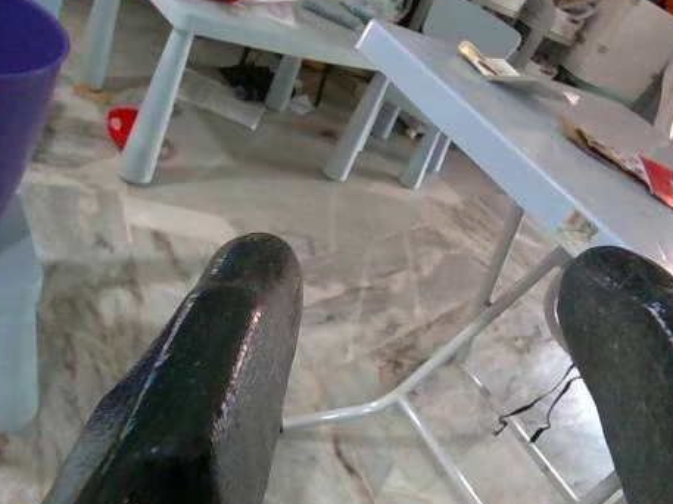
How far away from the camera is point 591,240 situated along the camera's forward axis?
0.493 metres

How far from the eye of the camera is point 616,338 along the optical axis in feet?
0.263

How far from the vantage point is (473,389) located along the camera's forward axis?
1.386m

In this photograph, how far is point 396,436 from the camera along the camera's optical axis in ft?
3.894

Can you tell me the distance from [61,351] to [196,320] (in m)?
1.077

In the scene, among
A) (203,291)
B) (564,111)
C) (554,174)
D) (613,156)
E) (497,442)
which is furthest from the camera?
(497,442)

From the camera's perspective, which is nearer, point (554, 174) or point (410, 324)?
point (554, 174)

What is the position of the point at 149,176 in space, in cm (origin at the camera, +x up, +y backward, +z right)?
(18.3, -145.8, -44.1)

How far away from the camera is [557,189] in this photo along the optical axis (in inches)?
20.32

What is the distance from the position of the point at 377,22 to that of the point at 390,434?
31.44 inches

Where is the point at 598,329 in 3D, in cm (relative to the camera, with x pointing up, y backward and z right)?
(-1.1, -8.6, 3.9)

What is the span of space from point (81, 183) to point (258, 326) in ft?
4.732

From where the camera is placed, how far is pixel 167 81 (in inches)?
52.09

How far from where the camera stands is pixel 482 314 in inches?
40.64

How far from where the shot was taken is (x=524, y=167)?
0.542m

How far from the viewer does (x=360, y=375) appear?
1275mm

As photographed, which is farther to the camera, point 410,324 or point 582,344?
point 410,324

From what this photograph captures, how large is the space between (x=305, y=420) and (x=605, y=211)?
0.720m

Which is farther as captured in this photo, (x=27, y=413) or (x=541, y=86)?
(x=27, y=413)

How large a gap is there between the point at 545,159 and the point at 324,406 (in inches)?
30.08

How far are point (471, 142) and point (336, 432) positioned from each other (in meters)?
0.721

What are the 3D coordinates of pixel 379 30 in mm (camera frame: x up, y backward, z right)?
(259, -682, 50)

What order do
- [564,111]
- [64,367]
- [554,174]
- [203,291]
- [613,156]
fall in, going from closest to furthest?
[203,291] → [554,174] → [613,156] → [564,111] → [64,367]
